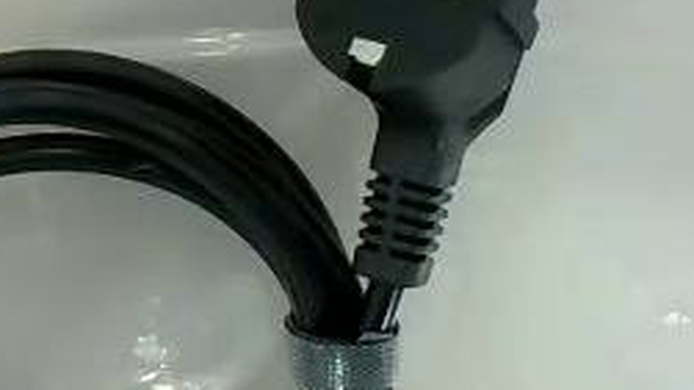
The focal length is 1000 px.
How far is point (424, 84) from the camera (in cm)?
15.2
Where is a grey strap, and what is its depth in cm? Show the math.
Pixel: (330, 369)
Endpoints: (290, 363), (395, 365)
Size in pixels = sqrt((395 - 290)^2 + (365 - 363)^2) = 105 px
Actual size ≈ 1.9 cm
Depth = focal length * actual size / size in pixels = 1000 * 1.9 / 105 = 18.1 cm
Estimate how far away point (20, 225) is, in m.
0.187
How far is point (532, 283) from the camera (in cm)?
21.1
